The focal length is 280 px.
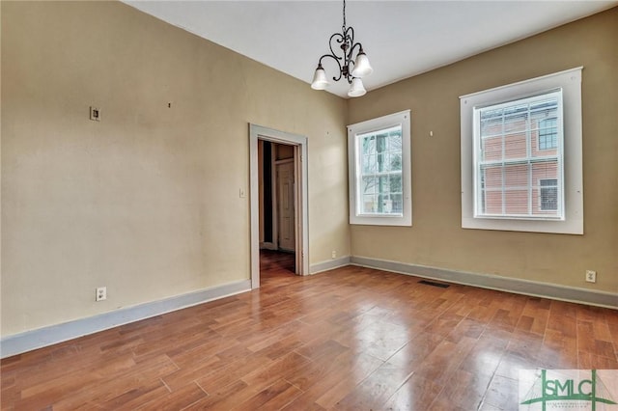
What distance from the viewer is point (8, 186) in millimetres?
2139

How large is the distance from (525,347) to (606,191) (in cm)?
203

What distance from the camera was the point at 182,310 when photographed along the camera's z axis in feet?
9.88

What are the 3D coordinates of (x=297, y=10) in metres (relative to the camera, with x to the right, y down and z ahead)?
(-0.11, -1.96, 2.80)

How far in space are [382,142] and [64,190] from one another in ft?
13.9

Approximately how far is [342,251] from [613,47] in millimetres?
4167

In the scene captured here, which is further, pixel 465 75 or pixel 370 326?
pixel 465 75

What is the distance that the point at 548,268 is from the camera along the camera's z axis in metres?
3.23

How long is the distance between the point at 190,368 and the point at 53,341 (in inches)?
52.7

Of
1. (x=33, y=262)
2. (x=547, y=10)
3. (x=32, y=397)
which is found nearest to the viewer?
(x=32, y=397)

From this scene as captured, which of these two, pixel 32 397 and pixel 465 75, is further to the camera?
pixel 465 75

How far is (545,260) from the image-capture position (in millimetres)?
3254

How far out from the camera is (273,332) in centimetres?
246

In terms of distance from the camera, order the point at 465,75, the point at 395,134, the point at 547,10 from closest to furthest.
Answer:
the point at 547,10 → the point at 465,75 → the point at 395,134

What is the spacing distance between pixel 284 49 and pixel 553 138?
11.0 feet

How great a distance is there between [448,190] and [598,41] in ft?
6.99

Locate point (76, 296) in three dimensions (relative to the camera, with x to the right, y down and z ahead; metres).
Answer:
(-2.02, 0.79, 2.43)

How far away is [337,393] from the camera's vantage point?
5.43 feet

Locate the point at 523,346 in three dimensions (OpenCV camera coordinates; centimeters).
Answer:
(165, 109, 215)

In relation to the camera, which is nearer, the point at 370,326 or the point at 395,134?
the point at 370,326

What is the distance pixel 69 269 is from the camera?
240cm

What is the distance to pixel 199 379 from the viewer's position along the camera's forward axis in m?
1.80

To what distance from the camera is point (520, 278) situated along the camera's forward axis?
3412 millimetres
